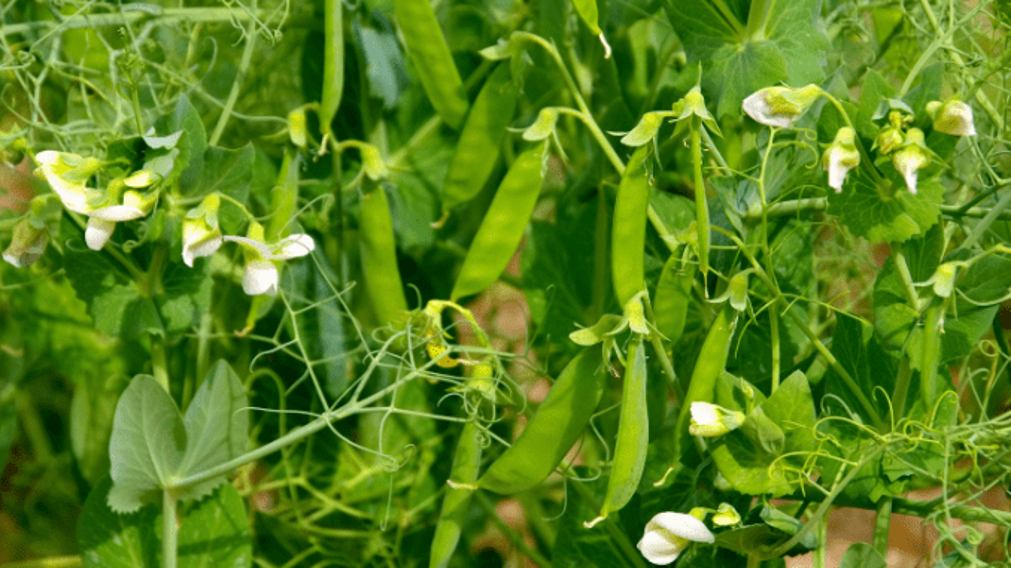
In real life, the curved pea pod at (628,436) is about 2.5 in long.
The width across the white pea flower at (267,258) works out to 1.1 in.
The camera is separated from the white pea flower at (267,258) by 20.4 in.
